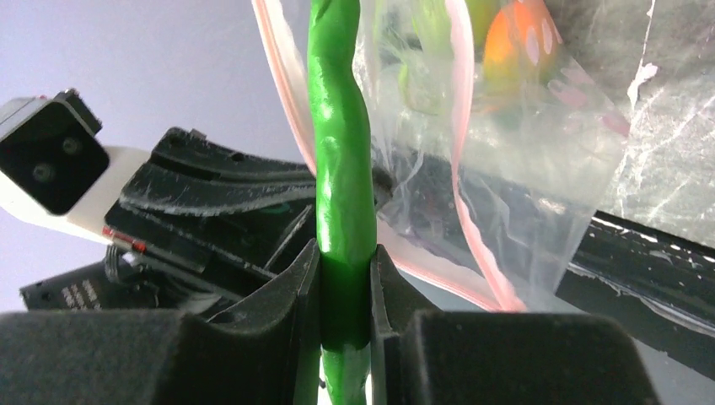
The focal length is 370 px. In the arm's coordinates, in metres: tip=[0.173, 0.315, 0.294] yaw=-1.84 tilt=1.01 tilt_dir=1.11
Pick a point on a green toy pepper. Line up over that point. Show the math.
Green toy pepper: pixel (342, 126)
Going straight down, the gripper lands at: (685, 91)
Gap right in the image ~ -0.008 m
Gap up in the image ~ 0.050 m (measured in the arm's xy plane; from this camera angle, the point appears below the landing spot)
Image right, in the arm's axes = (cos(yaw), sin(yaw)) = (cos(-1.84), sin(-1.84)) = (-0.266, -0.964)
Image up, in the arm's axes = (-sin(yaw), cos(yaw)) = (0.964, -0.266)
Move = gap right * image right + gap up * image up = -0.008 * (-0.266, -0.964) + 0.050 * (0.964, -0.266) = (0.050, -0.006) m
Goal = tip + move = (0.173, 0.315) + (0.050, -0.006) = (0.223, 0.309) m
Distance to move = sqrt(0.050**2 + (-0.006)**2) = 0.050 m
Lined up already (within 0.02 m)? 0.050 >= 0.02, so no
